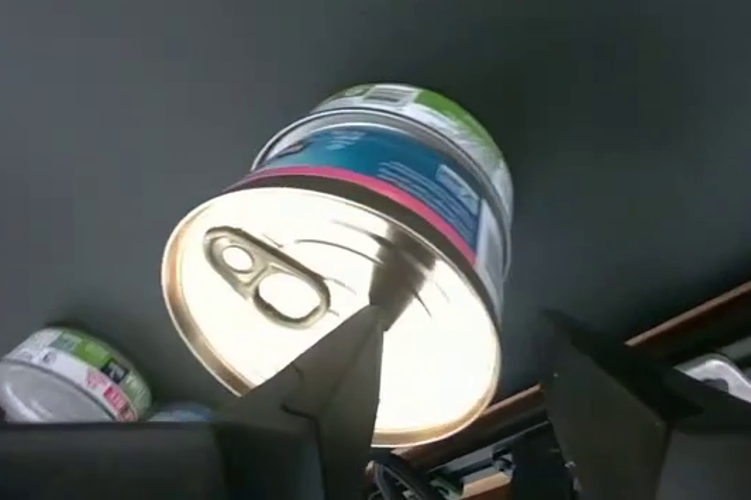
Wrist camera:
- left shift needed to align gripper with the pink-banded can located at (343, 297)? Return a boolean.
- True
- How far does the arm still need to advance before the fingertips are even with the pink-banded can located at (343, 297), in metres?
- Around 0.006 m to go.
